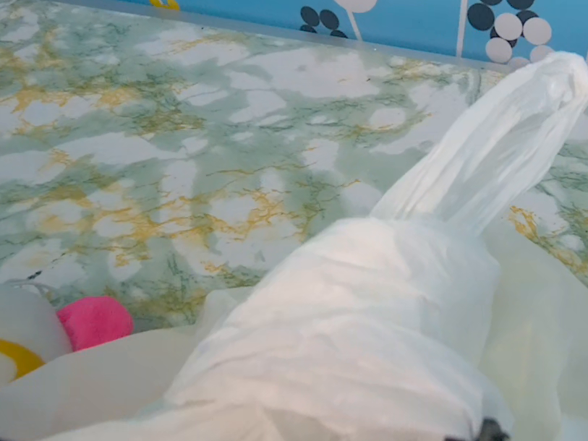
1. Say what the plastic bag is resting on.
The plastic bag is on a marble-patterned surface.
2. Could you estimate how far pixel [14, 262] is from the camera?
approximately 16.1 inches
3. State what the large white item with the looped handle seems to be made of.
It seems to be made of thin plastic.
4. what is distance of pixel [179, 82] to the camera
approximately 18.7 inches
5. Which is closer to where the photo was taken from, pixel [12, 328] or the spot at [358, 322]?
the spot at [358, 322]
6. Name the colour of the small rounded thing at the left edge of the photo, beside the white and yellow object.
Bright pink
